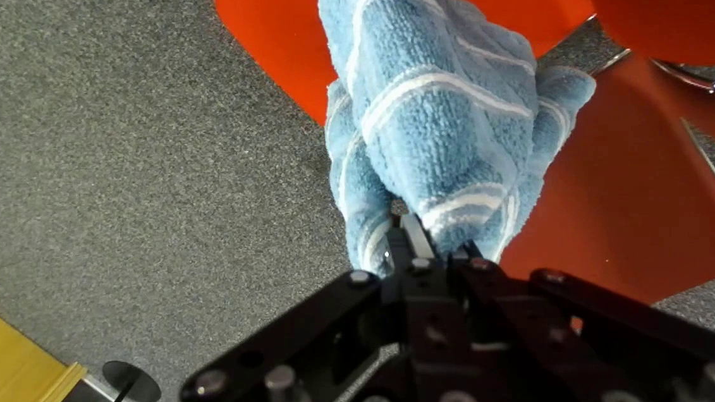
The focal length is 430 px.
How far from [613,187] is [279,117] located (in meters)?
0.874

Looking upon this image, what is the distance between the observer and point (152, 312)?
1913 millimetres

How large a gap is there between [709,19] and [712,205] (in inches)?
19.37

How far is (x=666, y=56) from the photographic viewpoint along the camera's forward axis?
0.412 metres

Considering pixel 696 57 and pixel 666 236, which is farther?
pixel 666 236

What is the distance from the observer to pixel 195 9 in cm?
114.0

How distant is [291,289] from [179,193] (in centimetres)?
54.2

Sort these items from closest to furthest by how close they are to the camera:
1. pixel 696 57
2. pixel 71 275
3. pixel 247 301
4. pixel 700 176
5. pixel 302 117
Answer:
1. pixel 696 57
2. pixel 700 176
3. pixel 302 117
4. pixel 247 301
5. pixel 71 275

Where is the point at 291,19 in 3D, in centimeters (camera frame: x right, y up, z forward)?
(-10.3, 28.3, 66.5)

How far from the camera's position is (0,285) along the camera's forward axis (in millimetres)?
2059

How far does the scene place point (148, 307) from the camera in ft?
6.215

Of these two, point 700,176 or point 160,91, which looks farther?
point 160,91

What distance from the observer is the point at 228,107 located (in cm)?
128.0

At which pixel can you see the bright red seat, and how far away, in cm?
(275, 33), 68.2 cm

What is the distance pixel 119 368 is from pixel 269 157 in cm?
164.5

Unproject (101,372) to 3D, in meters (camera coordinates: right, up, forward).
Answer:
(-1.378, -0.923, 2.293)

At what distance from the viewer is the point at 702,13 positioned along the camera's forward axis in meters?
0.359

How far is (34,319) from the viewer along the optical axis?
215.5 centimetres
